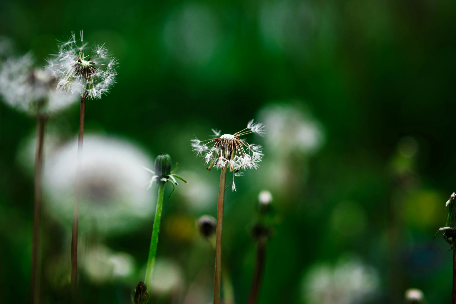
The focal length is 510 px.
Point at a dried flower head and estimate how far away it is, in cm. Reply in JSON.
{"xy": [231, 150], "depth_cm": 28.5}
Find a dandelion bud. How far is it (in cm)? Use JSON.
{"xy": [163, 167], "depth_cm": 27.3}
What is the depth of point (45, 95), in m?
0.36
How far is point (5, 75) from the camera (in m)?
0.40
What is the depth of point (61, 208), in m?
0.43
